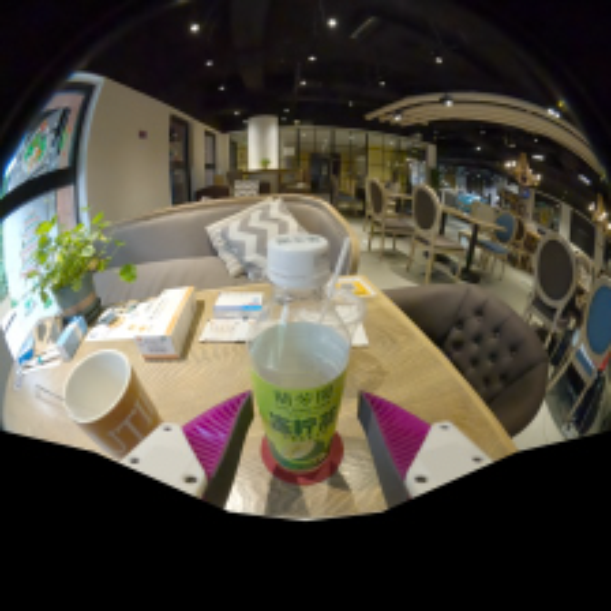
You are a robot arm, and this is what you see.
| the small red disc near 304,475 camera distance | 19.6 cm |
| the wooden table near 437,369 vs the grey padded chair near 492,347 closest | the wooden table |
| the point at 295,320 distance from lens | 11.4 cm |
